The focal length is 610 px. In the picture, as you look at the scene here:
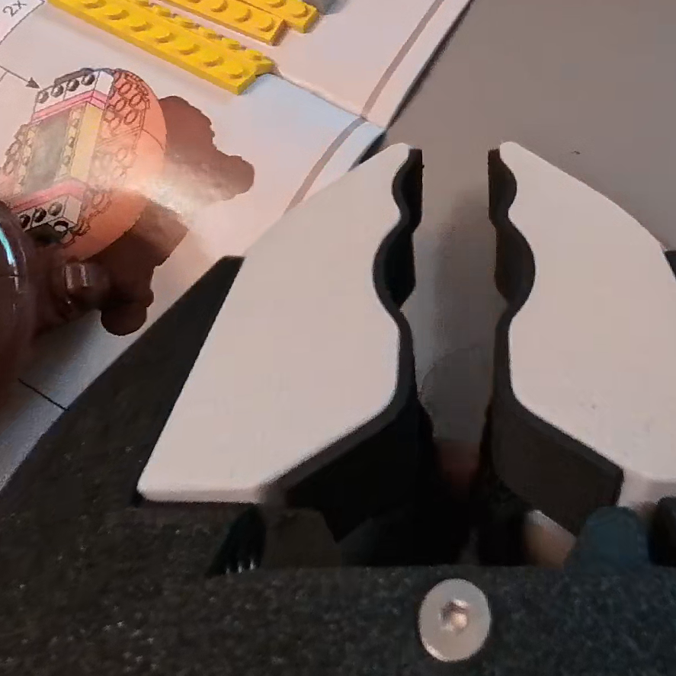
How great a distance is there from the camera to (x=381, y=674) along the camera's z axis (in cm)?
5.4

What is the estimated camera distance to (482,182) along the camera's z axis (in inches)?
6.18

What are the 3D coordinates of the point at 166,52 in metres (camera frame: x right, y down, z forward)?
(-0.046, -0.081, 0.167)

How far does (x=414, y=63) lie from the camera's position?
0.16m

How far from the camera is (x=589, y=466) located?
0.07 metres

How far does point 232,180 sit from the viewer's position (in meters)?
0.16

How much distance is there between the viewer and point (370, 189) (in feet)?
0.35

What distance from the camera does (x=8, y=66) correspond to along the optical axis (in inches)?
6.95

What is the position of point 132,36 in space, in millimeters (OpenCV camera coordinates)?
(-56, -86, 170)

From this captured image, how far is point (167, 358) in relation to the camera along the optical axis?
3.41 inches

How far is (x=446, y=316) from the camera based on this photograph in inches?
6.01

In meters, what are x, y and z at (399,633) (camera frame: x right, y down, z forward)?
(0.006, 0.022, 0.056)
